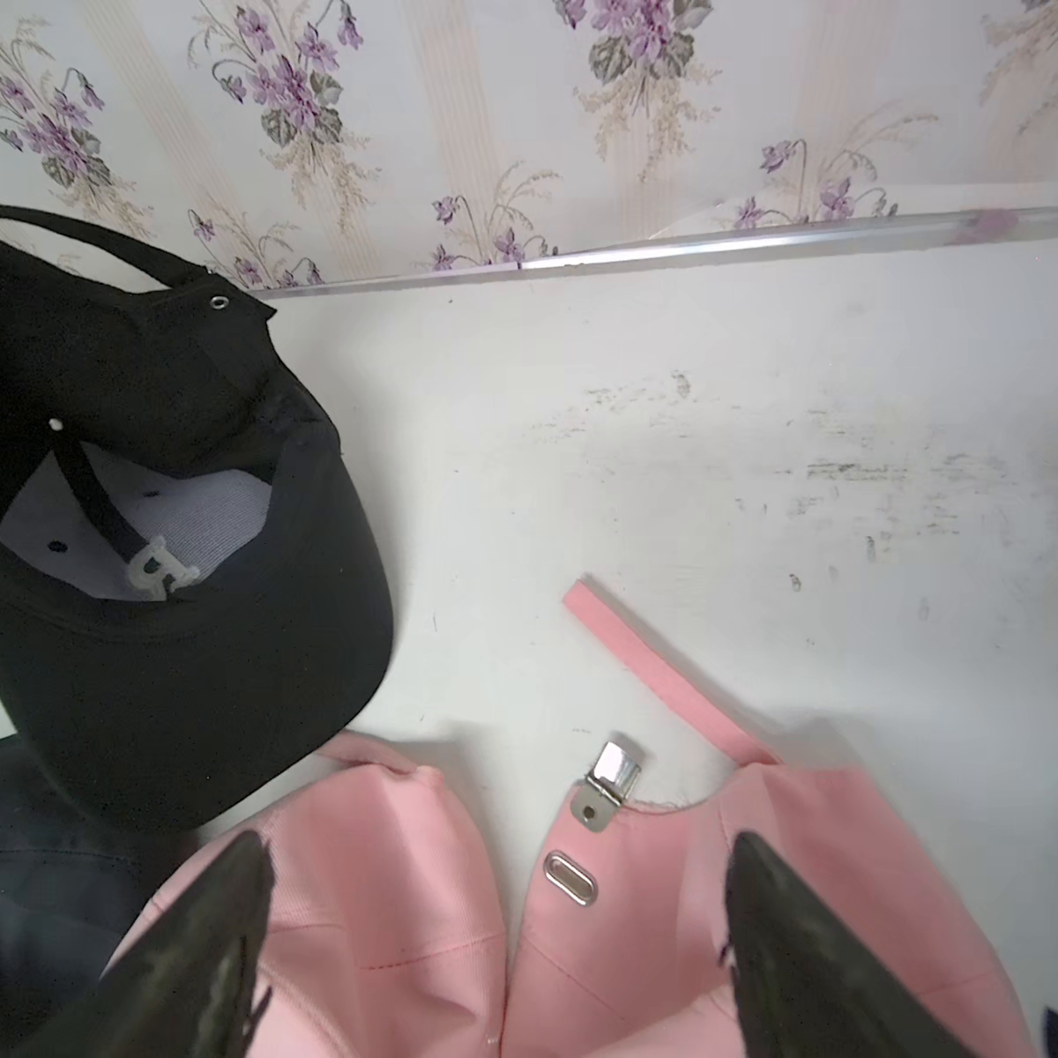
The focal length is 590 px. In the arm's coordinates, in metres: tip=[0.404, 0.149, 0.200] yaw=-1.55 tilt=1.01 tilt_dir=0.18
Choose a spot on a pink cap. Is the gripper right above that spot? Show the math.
Pink cap: at (641, 960)
Where the gripper would land: (597, 883)
Gap right in the picture ≈ 0.015 m
Gap up in the picture ≈ -0.024 m
Picture right, in the arm's axes = (cos(yaw), sin(yaw)) = (cos(-1.55), sin(-1.55)) = (0.021, -1.000)
Picture up, in the arm's axes = (-sin(yaw), cos(yaw)) = (1.000, 0.021)
Move = gap right × picture right + gap up × picture up = 0.015 × (0.021, -1.000) + (-0.024) × (1.000, 0.021) = (-0.024, -0.016) m
Target = tip + move = (0.404, 0.149) + (-0.024, -0.016) = (0.380, 0.133) m
Distance to move = √((-0.024)² + (-0.016)²) = 0.029 m
Lined up (within 0.02 m)? 0.029 ≥ 0.02, so no
